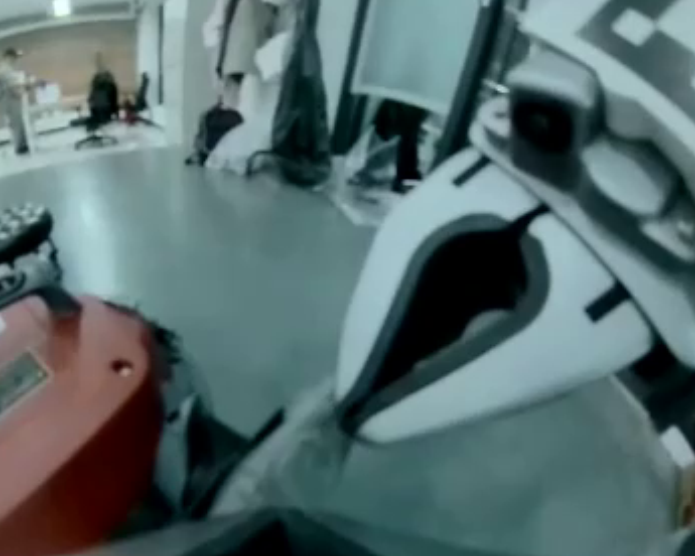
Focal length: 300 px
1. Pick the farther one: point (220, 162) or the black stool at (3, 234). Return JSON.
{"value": "point (220, 162)"}
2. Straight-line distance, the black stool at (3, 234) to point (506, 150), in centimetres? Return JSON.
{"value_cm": 115.9}
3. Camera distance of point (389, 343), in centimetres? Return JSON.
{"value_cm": 10.3}
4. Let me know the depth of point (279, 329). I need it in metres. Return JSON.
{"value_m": 0.794}
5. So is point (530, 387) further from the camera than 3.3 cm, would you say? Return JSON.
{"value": true}
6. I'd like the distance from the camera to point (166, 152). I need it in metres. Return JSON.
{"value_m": 2.174}
